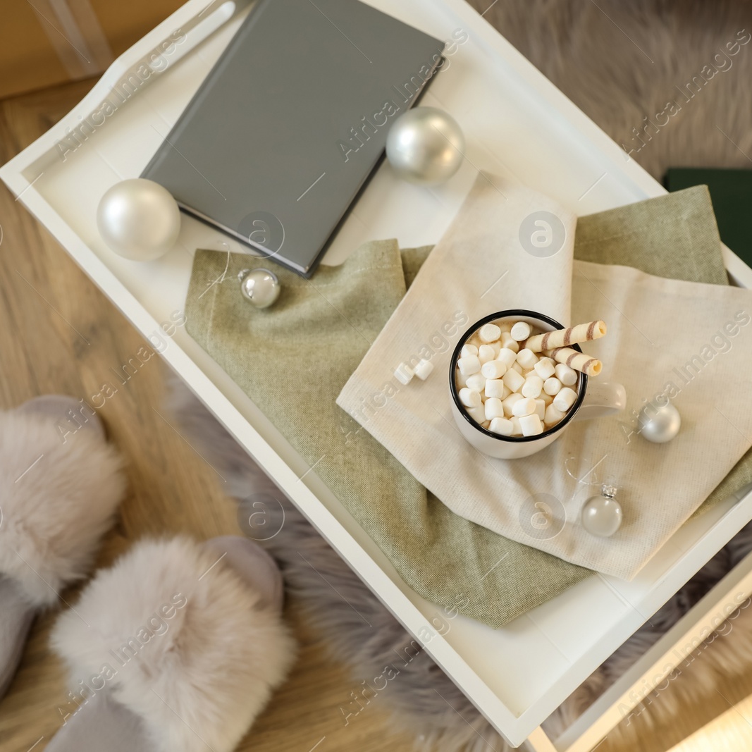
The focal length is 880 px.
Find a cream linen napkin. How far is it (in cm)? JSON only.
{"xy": [638, 354], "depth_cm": 53.3}
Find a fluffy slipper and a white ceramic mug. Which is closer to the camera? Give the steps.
Fluffy slipper: at (3, 540), depth ≈ 67.5 cm
White ceramic mug: at (528, 445), depth ≈ 49.0 cm
Comparison: 49.0 < 67.5
Closer to the camera: white ceramic mug
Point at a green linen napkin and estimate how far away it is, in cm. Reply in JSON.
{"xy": [358, 464], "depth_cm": 52.2}
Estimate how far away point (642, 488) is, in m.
0.517
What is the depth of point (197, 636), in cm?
65.3
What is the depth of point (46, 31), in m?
0.764
